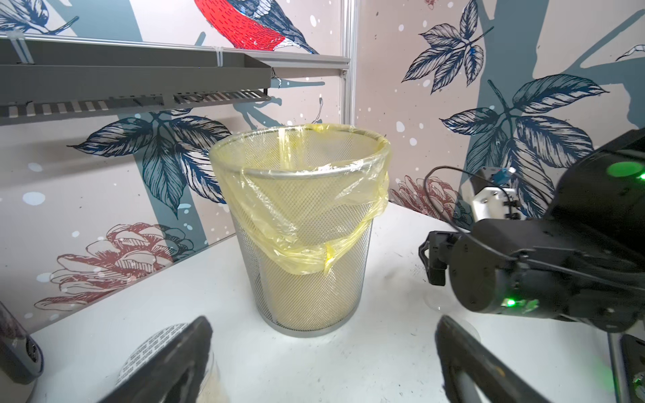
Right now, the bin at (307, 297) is 25.3 centimeters from the gripper tips.
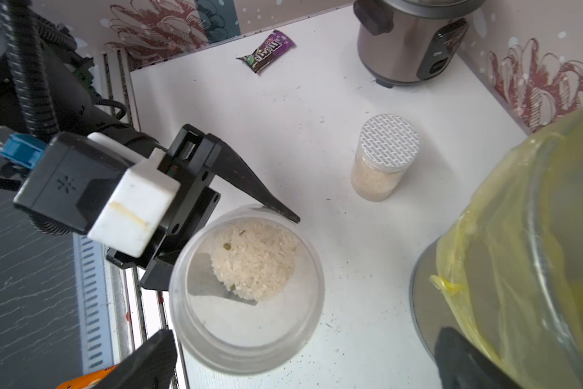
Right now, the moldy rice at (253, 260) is 9.9 centimeters from the gripper tips.
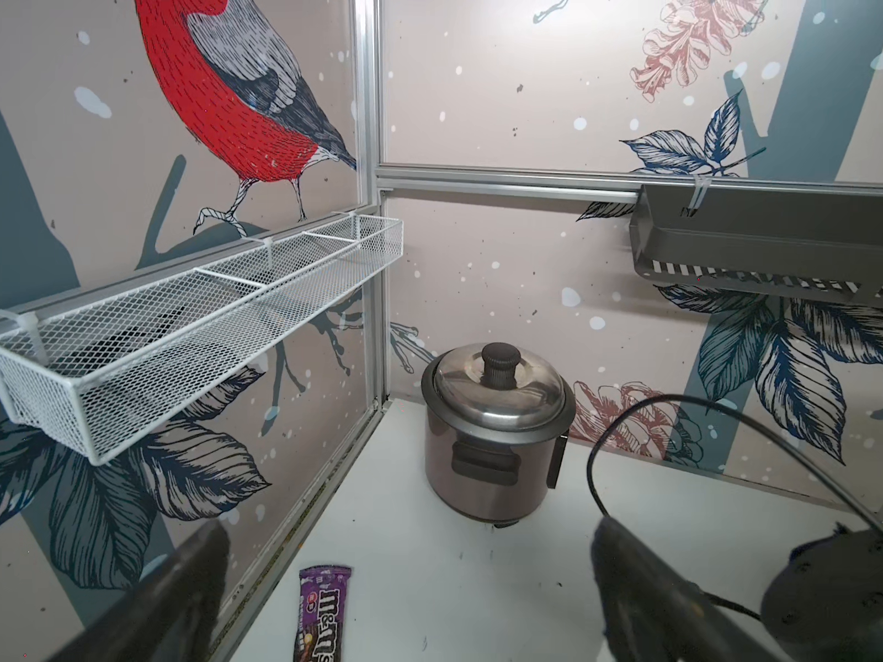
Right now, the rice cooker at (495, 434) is 36.1 centimeters from the gripper tips.
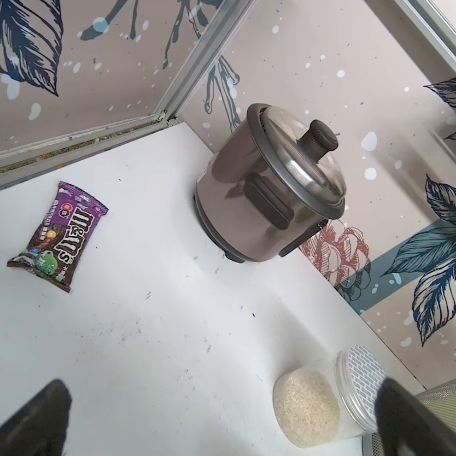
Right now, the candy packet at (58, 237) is 28.7 centimeters from the gripper tips.
